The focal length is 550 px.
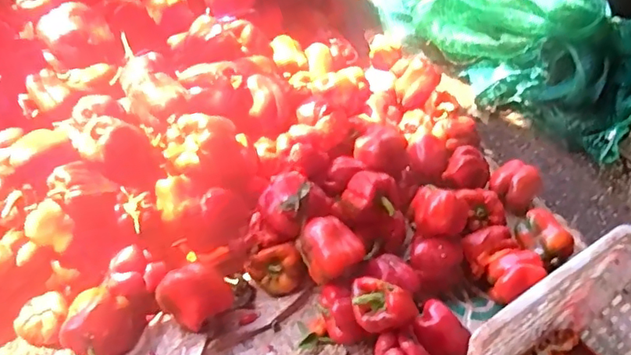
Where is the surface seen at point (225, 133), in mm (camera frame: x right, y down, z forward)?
(-152, -74, 937)

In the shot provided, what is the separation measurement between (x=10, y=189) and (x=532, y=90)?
1104 millimetres

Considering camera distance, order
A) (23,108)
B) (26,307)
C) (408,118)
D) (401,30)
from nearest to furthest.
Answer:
(26,307), (23,108), (408,118), (401,30)

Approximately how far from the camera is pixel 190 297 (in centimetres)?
83.7

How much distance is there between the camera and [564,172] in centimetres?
121.4

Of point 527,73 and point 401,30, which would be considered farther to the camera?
point 401,30

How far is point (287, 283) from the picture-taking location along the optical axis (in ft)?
3.16

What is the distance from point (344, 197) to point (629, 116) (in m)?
0.74

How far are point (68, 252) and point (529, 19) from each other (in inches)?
43.62

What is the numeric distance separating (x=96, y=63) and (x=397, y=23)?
0.81 metres

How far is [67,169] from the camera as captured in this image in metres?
0.83

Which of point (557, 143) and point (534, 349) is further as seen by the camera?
point (557, 143)

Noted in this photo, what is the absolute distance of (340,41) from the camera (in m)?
1.35

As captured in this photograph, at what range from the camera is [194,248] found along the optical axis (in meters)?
0.92

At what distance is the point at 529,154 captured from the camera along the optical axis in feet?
4.08

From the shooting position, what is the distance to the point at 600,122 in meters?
1.22

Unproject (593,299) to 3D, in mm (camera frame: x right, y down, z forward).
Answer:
(446, 196, 847)

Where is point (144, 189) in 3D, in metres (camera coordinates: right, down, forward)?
(-0.270, 0.020, 0.885)

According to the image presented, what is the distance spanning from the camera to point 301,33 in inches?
51.28

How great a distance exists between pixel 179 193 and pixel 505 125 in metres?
0.81

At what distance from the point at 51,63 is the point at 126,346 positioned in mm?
532

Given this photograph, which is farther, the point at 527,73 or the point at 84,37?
the point at 527,73

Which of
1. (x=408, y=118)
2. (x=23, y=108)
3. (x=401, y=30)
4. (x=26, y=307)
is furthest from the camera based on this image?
(x=401, y=30)
